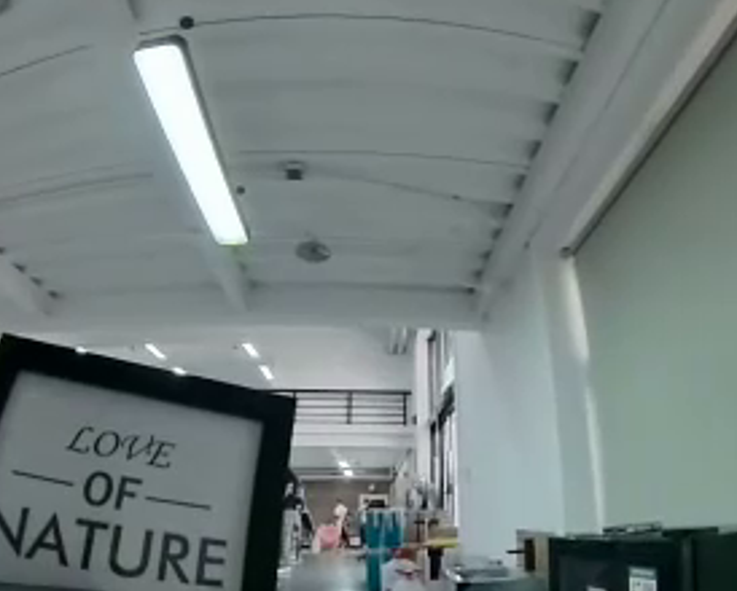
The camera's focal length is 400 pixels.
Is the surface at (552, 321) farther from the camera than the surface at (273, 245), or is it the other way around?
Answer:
The surface at (273, 245).
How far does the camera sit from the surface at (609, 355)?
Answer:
1.74 metres.
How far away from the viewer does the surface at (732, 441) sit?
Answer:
0.91 metres.
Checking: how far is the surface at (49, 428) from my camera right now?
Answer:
0.15 metres.
